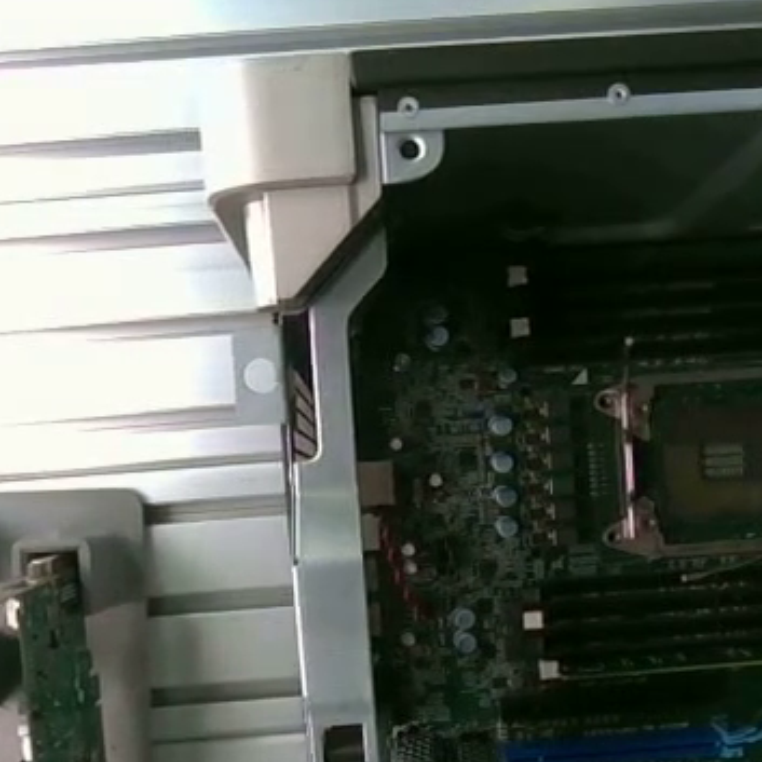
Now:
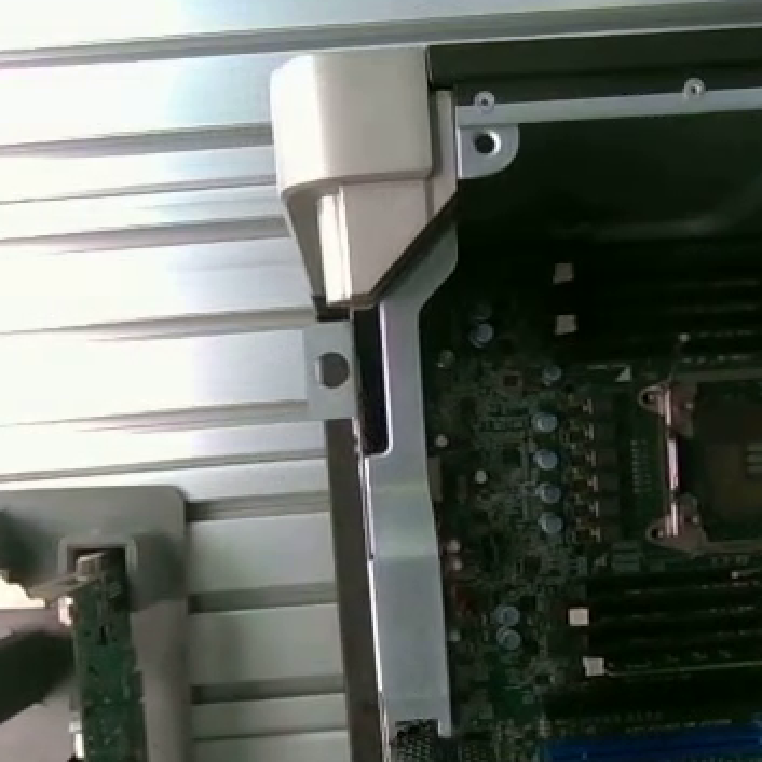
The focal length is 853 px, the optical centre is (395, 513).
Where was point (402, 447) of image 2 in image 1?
[331, 452]
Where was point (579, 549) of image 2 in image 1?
[536, 552]
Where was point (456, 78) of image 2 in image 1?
[380, 84]
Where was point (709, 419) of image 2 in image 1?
[665, 422]
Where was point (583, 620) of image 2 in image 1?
[538, 623]
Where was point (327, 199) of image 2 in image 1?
[253, 205]
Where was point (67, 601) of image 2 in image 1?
[15, 604]
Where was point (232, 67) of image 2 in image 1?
[190, 71]
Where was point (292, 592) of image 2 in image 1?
[254, 595]
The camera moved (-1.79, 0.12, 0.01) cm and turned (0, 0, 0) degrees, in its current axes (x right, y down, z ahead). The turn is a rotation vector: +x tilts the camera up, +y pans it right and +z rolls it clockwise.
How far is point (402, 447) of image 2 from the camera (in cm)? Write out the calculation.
Match in image 1: (331, 452)
Lens distortion: small
Without the rotation = (331, 452) rotated by (0, 0, 0) degrees = (331, 452)
Parallax in x = 331 − 402 = -71 px
Pixels from centre = 331 − 395 = -64 px
Depth = (focal length × move right − pixels from centre × move ahead) ÷ parallax = (853 × (-1.79) − (-64) × 0.01) ÷ (-71) = (-1526.87 − (-0.64)) ÷ (-71) = -1526.23 ÷ (-71) = 21.5 cm
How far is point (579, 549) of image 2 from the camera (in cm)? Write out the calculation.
Match in image 1: (536, 552)
Lens distortion: small
Without the rotation = (536, 552) rotated by (0, 0, 0) degrees = (536, 552)
Parallax in x = 536 − 579 = -43 px
Pixels from centre = 536 − 395 = 141 px
Depth = (focal length × move right − pixels from centre × move ahead) ÷ parallax = (853 × (-1.79) − 141 × 0.01) ÷ (-43) = (-1526.87 − 1.41) ÷ (-43) = -1528.28 ÷ (-43) = 35.5 cm
